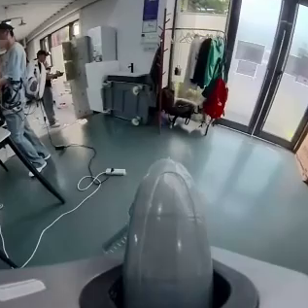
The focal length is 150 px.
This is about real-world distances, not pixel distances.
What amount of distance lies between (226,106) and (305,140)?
4.730 feet

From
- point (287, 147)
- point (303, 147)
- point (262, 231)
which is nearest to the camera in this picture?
point (262, 231)

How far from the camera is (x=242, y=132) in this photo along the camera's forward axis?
2386 mm

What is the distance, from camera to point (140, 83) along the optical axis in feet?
7.660

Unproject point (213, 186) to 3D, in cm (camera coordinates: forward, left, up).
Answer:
(134.8, -58.2, -31.2)

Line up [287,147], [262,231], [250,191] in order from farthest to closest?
1. [287,147]
2. [250,191]
3. [262,231]

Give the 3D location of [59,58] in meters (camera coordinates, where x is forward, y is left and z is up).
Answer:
(3.870, 2.933, 2.933)

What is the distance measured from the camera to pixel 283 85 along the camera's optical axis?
1657 mm

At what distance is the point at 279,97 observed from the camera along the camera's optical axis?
176.1 cm

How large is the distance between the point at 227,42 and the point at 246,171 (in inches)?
79.01

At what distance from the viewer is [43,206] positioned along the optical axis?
3.810 feet

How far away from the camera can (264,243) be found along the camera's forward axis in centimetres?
81.0

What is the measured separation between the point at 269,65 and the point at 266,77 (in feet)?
0.612

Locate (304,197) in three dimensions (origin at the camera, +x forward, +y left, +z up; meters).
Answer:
(1.119, -1.714, -0.464)

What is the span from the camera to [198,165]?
1.615 metres

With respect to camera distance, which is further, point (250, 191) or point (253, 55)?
point (253, 55)

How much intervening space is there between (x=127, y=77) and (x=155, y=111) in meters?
0.758

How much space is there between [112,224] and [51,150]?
155.5 cm

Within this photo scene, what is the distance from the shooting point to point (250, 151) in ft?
6.232

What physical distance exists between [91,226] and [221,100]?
7.240 ft

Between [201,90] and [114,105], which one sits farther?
[114,105]

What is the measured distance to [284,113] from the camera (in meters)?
1.801

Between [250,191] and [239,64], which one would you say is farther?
[239,64]
